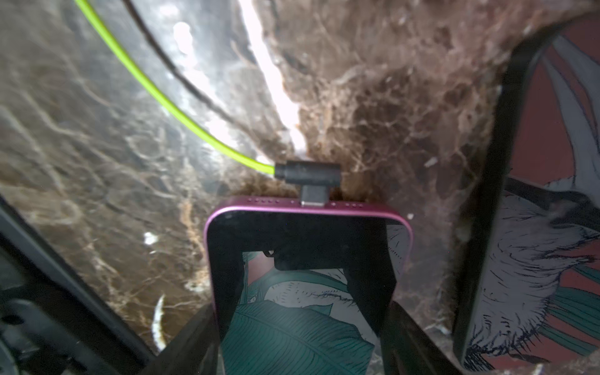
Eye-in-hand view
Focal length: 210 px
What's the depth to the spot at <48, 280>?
9.9 centimeters.
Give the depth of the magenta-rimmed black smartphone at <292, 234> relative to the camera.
7.0 centimeters.
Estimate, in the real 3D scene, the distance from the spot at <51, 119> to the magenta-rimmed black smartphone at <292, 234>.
8.7 centimeters.
